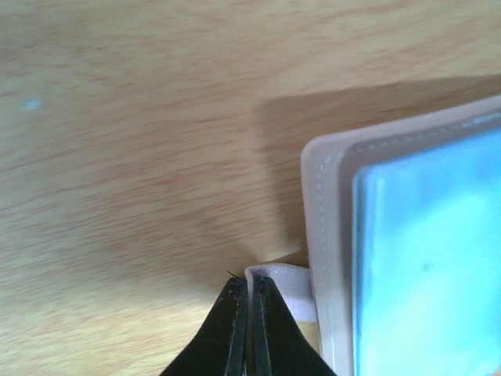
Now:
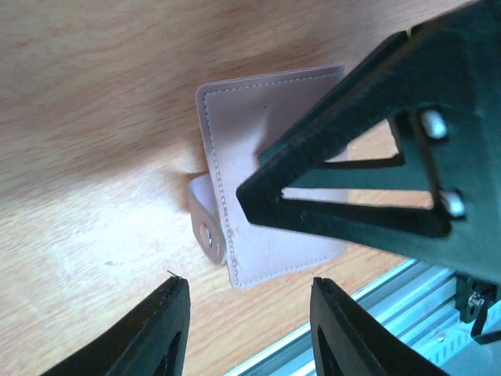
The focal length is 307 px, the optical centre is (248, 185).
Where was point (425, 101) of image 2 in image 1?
moved
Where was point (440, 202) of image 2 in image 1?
moved
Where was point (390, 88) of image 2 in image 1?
moved
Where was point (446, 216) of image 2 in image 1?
moved
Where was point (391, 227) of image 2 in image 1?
out of view
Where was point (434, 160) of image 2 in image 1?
moved
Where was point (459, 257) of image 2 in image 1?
out of view
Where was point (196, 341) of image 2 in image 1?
out of view
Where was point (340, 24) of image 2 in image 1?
out of view
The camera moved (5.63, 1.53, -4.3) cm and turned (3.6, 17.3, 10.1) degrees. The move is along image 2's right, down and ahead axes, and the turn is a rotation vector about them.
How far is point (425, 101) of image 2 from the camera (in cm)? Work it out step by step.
Match in image 1: it moved, so can't triangulate
Depth ~ 6.8 cm
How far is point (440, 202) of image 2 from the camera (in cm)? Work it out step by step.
Match in image 1: it moved, so can't triangulate
Depth ~ 8.2 cm
